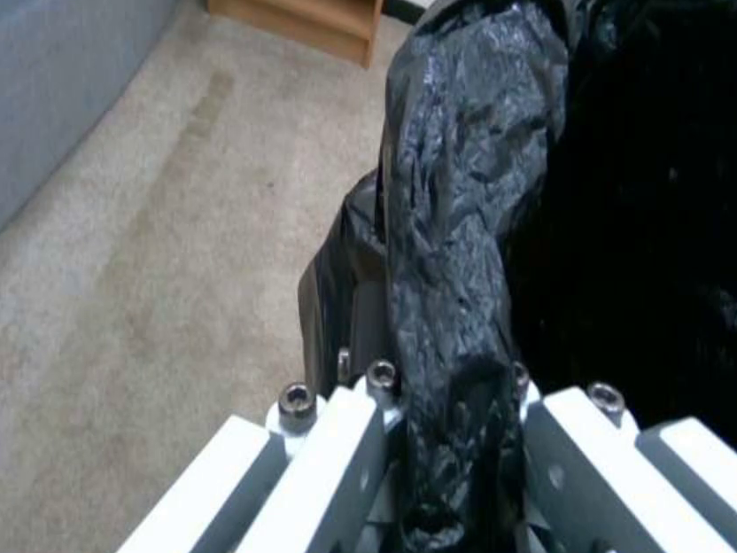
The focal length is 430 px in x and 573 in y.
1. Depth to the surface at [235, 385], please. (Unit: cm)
The depth is 51.8 centimetres.
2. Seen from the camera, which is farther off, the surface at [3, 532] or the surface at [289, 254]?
I think the surface at [289, 254].
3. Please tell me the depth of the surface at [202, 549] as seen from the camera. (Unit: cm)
About 6.6 centimetres.
